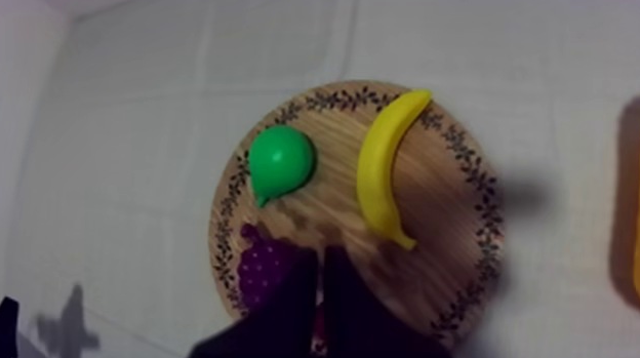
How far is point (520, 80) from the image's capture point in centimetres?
35.4

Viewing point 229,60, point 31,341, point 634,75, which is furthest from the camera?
point 31,341

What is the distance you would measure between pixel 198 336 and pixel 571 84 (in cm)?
49.3

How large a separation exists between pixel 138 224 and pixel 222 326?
186 mm

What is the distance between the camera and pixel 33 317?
56.1 cm

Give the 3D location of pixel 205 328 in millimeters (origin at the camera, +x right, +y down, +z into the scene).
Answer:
(-133, 172, 425)

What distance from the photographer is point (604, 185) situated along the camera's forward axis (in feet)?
1.000

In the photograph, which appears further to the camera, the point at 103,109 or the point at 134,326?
the point at 103,109

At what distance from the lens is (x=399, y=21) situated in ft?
1.359

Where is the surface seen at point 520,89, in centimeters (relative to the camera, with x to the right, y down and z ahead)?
(19.8, -8.9, 35.2)

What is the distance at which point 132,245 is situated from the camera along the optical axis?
19.37 inches

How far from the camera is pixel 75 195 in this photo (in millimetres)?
565

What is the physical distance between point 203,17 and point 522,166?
46.2 cm

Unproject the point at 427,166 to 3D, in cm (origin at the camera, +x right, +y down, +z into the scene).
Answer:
(10.0, -1.2, 36.4)

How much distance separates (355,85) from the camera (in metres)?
0.402

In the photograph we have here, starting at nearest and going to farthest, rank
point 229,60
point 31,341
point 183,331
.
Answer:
point 183,331 → point 229,60 → point 31,341

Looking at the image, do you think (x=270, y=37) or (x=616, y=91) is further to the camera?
(x=270, y=37)

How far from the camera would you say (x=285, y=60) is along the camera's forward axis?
0.456 m

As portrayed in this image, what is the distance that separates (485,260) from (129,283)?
0.439 metres

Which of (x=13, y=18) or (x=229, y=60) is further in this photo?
(x=13, y=18)

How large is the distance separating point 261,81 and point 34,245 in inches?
20.85

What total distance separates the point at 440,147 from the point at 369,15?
0.595ft

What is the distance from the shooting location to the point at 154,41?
561 millimetres
